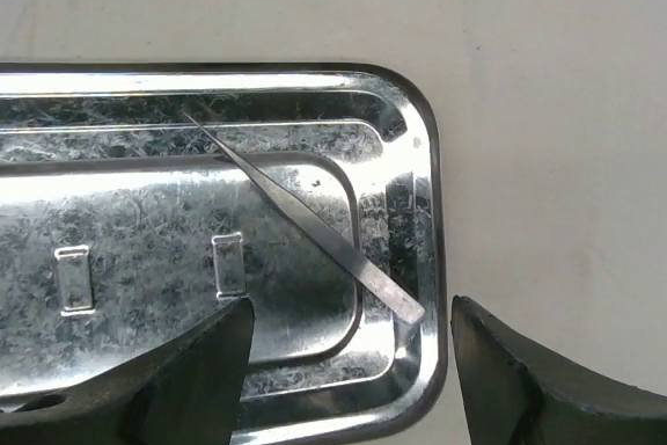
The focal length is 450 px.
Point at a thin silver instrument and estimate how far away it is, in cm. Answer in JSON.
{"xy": [328, 239], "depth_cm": 19.8}
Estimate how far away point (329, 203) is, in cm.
19.8
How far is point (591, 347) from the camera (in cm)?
23.2
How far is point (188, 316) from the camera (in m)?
0.188
